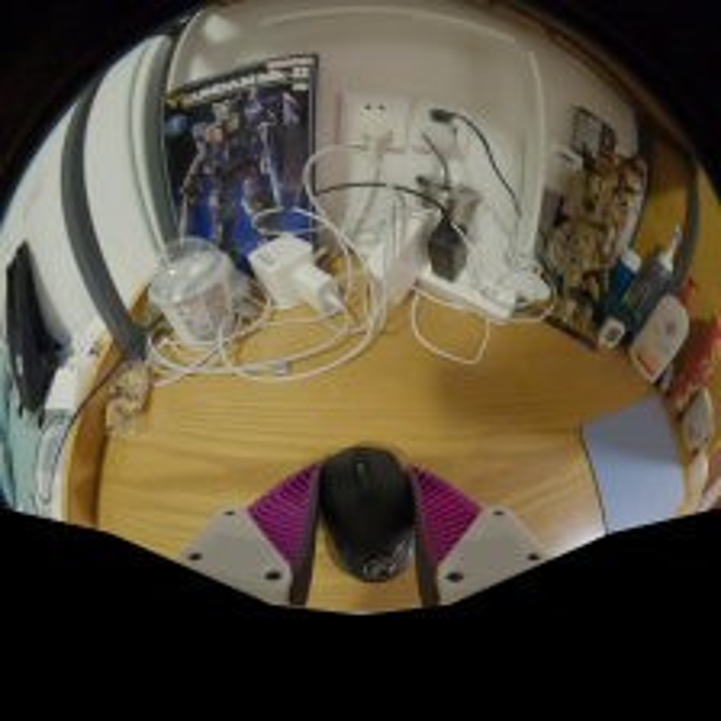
What is the depth value of the robot-figure box seen at (249, 156)? Answer: 24.7 centimetres.
Range to the surface at (362, 358)? Answer: 29.7 centimetres.
Depth of the surface at (291, 217) from the viewer? Answer: 32.2 centimetres.
From the robot-figure box seen at (249, 156), how far is the surface at (407, 426)? Answer: 34.8 centimetres.
Depth estimate for the surface at (481, 268), please. Answer: 39.1 centimetres.
